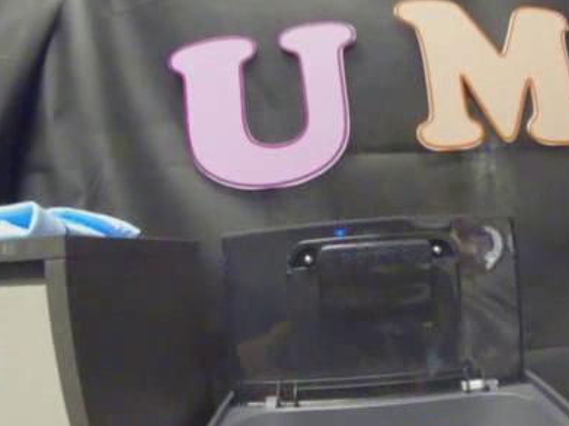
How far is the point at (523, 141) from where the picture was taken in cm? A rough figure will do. roughly 73 cm
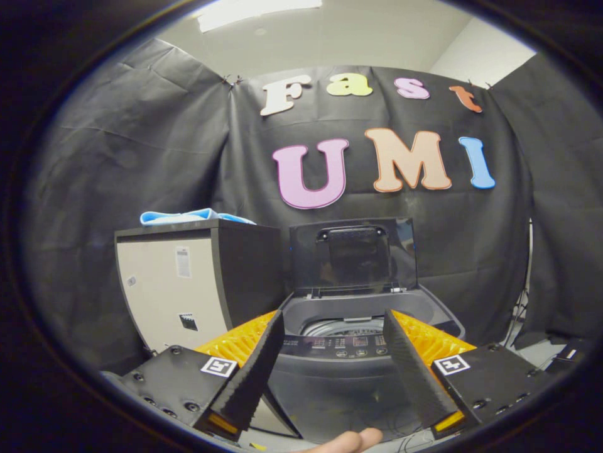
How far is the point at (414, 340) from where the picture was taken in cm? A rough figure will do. roughly 9 cm
